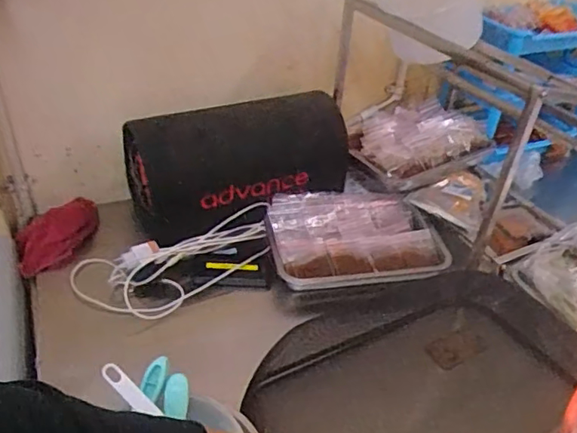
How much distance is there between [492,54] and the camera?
3.350ft

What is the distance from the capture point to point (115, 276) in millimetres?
948

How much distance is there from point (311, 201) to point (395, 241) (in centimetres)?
18.1

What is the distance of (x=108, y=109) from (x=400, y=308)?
2.205ft

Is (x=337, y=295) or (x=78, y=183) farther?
(x=78, y=183)

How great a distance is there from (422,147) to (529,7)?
0.504 metres

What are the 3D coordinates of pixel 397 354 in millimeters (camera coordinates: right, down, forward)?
(172, 217, 876)

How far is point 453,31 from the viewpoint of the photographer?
3.119 ft

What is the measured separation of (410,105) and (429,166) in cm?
34.2

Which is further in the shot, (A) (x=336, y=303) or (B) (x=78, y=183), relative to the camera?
(B) (x=78, y=183)

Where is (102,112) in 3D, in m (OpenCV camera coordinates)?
(-0.364, -0.205, 1.095)

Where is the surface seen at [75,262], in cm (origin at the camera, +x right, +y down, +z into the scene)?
(-38.5, 8.4, 100.7)

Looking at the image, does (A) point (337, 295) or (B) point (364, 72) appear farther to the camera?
(B) point (364, 72)

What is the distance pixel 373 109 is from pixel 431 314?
1.941ft

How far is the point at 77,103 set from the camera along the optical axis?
3.542 ft

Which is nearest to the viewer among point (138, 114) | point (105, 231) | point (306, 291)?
point (306, 291)

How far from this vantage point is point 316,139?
3.897ft

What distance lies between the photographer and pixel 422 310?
3.069ft

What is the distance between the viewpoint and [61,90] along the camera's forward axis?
105.8cm

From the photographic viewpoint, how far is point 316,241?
3.420 feet

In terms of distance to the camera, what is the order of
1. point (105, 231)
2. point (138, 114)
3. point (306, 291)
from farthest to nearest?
point (105, 231) → point (138, 114) → point (306, 291)

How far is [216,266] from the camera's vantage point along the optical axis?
995 millimetres

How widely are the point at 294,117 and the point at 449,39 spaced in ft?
1.146
